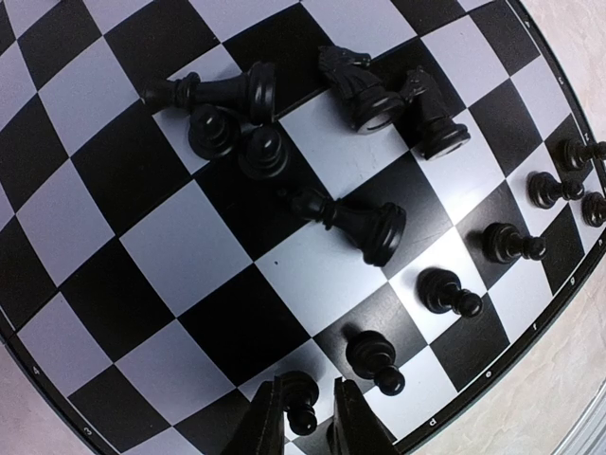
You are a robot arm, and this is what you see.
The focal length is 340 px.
Operator: Estimate how far from the lens the spot at (448, 384) is. Tell me briefly.
Robot: The camera is separated from the spot at (448, 384) by 11.7cm.
Operator: Checking: how far is the spot at (366, 426) from my camera right now? Use a full sentence.
Robot: The photo places the spot at (366, 426) at a depth of 6.7cm.
Operator: Along the viewing direction, how far away is the spot at (151, 164)? Tell me briefly.
Robot: The spot at (151, 164) appears at a camera distance of 9.6cm.
Operator: Tell me how far into the scene the spot at (494, 249) sits, measured from the camera. Tell me briefly.
Robot: The camera depth at the spot at (494, 249) is 11.0cm.
Operator: please estimate depth for the spot at (396, 77)
Tell me briefly.
Robot: The spot at (396, 77) appears at a camera distance of 10.5cm.
Operator: I need to know: is the spot at (60, 274) over 20cm from the camera? True or false?
Robot: false
Operator: Tell me the distance from the viewpoint to the spot at (47, 192). Use a full sentence.
Robot: Looking through the camera, the spot at (47, 192) is about 9.1cm away.
